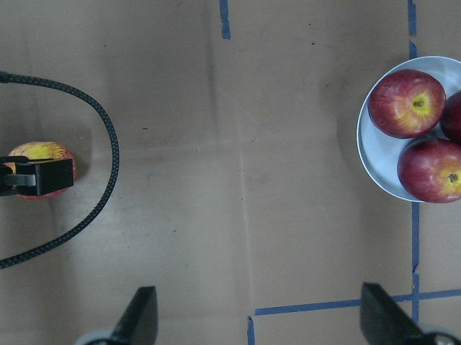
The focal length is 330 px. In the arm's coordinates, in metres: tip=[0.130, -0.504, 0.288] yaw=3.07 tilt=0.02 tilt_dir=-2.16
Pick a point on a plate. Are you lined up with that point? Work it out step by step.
Plate: at (379, 150)
Where the gripper would land: (240, 199)
Gap right in the picture ~ 0.183 m
Gap up in the picture ~ 0.062 m
Picture right, in the arm's axes = (cos(yaw), sin(yaw)) = (cos(3.07), sin(3.07)) = (-0.997, 0.072)
Picture up, in the arm's axes = (-sin(yaw), cos(yaw)) = (-0.072, -0.997)
Move = gap right * picture right + gap up * picture up = 0.183 * (-0.997, 0.072) + 0.062 * (-0.072, -0.997) = (-0.187, -0.049) m
Goal = tip + move = (0.130, -0.504) + (-0.187, -0.049) = (-0.057, -0.553) m
Distance to move = sqrt((-0.187)**2 + (-0.049)**2) = 0.193 m
Lined up (within 0.02 m)? 0.193 >= 0.02, so no
